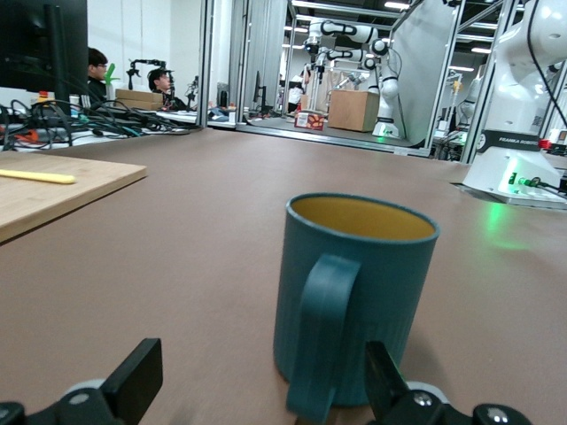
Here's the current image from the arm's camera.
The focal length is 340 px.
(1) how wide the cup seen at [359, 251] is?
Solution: About 70 mm.
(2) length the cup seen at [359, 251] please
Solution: My estimate is 118 mm.
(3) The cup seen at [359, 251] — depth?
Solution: The cup seen at [359, 251] sits about 146 mm away.
